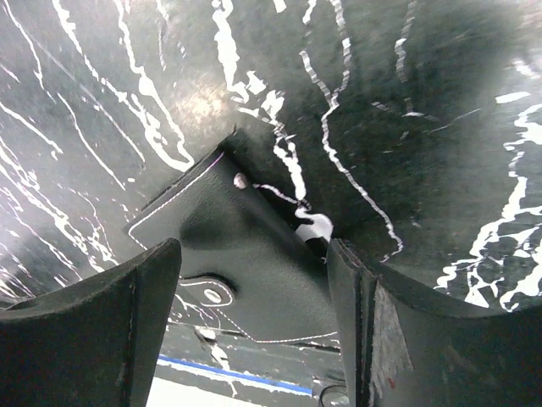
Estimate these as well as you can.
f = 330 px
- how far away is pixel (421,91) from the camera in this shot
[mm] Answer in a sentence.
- From where the picture was taken, pixel (421,91) is about 99 mm away.
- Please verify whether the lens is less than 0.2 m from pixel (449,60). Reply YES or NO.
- YES
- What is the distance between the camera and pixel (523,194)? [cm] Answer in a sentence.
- The camera sees pixel (523,194) at a depth of 10.8 cm.
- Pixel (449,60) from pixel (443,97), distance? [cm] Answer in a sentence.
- The distance of pixel (449,60) from pixel (443,97) is about 1.0 cm.
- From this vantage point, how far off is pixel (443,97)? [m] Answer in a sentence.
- From the viewpoint of this photo, pixel (443,97) is 0.098 m away.
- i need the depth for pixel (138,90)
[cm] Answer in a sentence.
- Pixel (138,90) appears at a camera distance of 13.4 cm.
